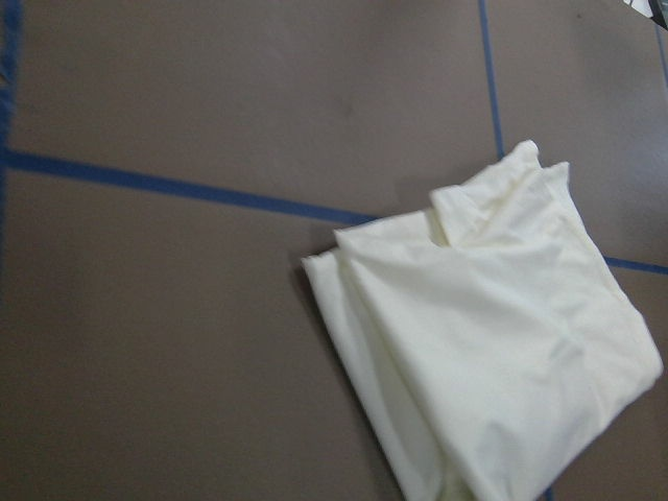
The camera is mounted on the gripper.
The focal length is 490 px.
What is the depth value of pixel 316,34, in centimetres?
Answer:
I'd say 34.9 cm.
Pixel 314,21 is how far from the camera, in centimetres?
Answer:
34.9 cm.
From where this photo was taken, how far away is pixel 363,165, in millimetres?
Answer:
It's about 356 mm away.
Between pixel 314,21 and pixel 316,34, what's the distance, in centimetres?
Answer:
Roughly 1.0 cm.
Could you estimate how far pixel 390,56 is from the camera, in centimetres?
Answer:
The camera is 39.3 cm from pixel 390,56.
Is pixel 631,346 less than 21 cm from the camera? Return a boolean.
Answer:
false
